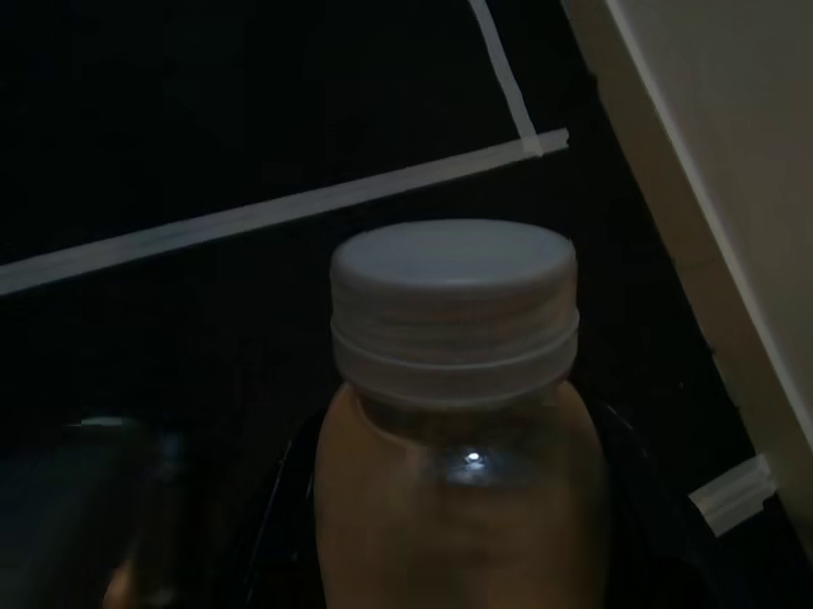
- direct distance the bottle near (x=464, y=495)–the white cap near (x=455, y=316): 1 inch
